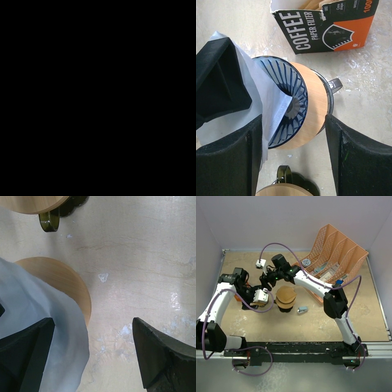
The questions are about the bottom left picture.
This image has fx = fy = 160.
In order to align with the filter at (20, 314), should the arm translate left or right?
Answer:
left
